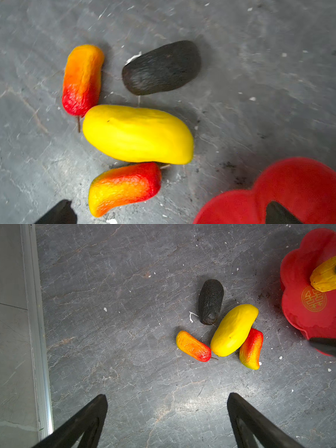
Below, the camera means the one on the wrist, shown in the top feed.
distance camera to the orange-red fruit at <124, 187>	0.201 meters.
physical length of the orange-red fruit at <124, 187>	0.079 meters.
